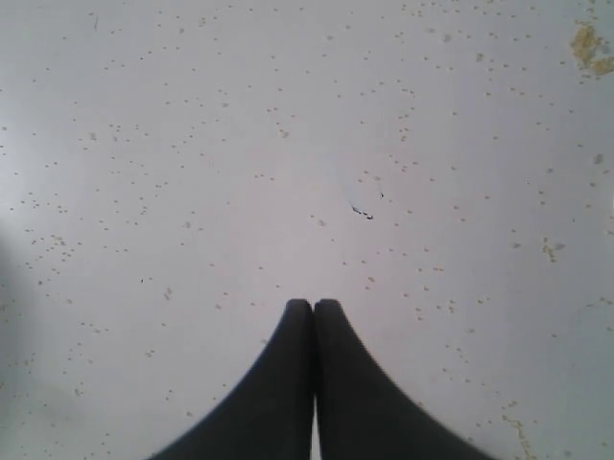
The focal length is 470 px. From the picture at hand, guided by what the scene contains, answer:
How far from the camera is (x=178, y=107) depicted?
0.345m

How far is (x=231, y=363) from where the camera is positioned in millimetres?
313

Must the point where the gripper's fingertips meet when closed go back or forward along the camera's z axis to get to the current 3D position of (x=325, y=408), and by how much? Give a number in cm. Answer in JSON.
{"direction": "back", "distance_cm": 4.3}

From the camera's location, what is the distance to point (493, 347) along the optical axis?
265mm

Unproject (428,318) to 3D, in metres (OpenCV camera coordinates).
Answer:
(0.072, 0.064, 0.277)

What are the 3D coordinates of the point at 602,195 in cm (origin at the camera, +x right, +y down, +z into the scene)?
(15.9, -0.8, 25.5)

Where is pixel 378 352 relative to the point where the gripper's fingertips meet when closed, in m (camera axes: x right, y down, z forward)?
(0.042, 0.054, 0.165)

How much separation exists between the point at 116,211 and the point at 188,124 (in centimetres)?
8.5

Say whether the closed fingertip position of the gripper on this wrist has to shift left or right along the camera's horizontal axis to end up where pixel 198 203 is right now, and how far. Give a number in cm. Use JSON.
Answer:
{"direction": "left", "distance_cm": 7.7}

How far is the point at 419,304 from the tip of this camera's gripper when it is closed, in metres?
0.175

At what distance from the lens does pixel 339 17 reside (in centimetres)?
31.3

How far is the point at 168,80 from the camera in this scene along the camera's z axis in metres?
0.350

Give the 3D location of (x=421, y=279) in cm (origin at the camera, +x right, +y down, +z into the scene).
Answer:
(6.9, 4.2, 28.0)

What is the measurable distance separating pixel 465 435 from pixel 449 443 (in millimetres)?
237

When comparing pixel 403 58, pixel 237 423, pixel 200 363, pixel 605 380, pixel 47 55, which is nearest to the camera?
pixel 237 423

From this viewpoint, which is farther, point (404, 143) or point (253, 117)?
point (253, 117)

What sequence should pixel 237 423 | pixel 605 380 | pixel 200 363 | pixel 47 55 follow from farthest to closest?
pixel 47 55 → pixel 200 363 → pixel 605 380 → pixel 237 423

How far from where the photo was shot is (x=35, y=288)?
0.370 metres

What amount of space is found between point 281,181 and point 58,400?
23.5cm

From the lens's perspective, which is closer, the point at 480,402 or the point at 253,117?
the point at 480,402

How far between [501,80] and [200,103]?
199 millimetres

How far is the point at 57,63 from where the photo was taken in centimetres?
38.5

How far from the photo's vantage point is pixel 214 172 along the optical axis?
0.331m

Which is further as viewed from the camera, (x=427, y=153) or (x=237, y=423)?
(x=427, y=153)

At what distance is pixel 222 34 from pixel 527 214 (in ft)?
0.772

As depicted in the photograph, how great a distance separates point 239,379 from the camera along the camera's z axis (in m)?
0.311

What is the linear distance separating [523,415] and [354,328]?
10.1cm
